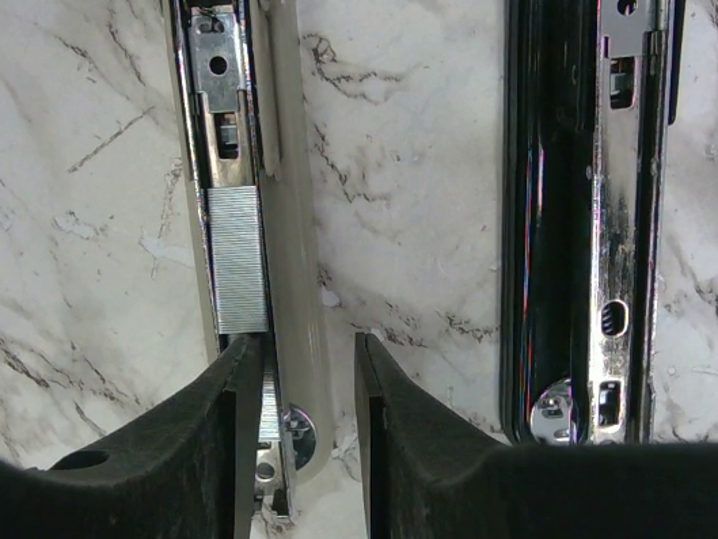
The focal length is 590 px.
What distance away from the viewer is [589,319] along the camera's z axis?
0.148 metres

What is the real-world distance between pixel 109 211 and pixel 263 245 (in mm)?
56

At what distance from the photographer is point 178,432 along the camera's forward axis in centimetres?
8.2

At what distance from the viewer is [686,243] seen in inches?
6.68

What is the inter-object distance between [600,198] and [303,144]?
76 millimetres

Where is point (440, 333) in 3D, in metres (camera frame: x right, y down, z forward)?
(0.024, 0.019, 0.180)

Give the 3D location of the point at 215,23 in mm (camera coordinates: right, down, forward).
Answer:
(-32, -55, 130)

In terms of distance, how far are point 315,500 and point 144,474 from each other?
154 millimetres

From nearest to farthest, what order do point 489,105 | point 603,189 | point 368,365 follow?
point 368,365 → point 603,189 → point 489,105

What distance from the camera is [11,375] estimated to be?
0.189 metres

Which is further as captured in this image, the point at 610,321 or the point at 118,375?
the point at 118,375

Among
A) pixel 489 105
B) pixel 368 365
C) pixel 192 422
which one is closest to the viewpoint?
pixel 192 422

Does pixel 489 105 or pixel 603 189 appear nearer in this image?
pixel 603 189

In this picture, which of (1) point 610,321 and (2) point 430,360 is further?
(2) point 430,360

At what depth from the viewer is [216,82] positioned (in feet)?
0.437

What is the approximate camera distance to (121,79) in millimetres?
157

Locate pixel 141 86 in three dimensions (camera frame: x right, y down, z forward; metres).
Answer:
(-0.059, -0.050, 0.158)

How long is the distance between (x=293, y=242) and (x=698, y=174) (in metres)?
0.112

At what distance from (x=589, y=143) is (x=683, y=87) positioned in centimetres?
4.3

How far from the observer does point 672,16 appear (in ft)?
0.412

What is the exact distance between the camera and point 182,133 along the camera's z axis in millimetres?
154

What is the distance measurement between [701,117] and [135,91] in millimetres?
152

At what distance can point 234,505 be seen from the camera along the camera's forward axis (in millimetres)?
100
